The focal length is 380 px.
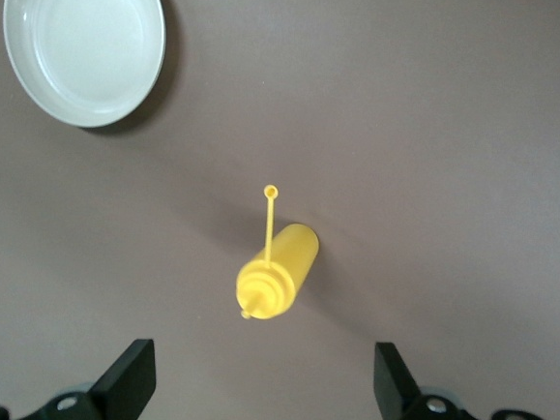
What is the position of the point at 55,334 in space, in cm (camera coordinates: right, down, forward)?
(-31.6, 17.6, 53.2)

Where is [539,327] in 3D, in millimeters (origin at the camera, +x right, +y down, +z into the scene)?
(270, 122, 376)

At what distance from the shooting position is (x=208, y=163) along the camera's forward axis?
0.43m

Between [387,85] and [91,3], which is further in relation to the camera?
[91,3]

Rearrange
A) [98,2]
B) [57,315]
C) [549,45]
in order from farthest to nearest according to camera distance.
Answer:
[57,315] > [98,2] > [549,45]

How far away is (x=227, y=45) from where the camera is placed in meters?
0.40

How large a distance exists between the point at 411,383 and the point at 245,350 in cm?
37.9

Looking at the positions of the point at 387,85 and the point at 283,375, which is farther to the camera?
the point at 283,375

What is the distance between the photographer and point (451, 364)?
1.326ft

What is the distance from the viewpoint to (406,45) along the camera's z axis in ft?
1.18

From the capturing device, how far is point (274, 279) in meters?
0.28

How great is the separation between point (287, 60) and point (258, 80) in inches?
1.46

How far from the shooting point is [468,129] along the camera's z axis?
360mm

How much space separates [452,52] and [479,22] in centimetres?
3.4

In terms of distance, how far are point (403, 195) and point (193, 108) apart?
24.9 centimetres

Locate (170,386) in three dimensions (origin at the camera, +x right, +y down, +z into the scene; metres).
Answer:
(-0.146, 0.237, 0.502)

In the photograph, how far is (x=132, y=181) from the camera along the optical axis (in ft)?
1.51

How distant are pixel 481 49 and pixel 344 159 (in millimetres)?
163

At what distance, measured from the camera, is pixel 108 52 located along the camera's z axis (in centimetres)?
43.1

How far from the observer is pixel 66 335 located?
528 millimetres

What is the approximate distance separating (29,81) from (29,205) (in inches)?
6.28

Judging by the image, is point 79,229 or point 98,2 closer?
point 98,2

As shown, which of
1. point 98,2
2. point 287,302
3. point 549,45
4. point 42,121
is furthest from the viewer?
point 42,121
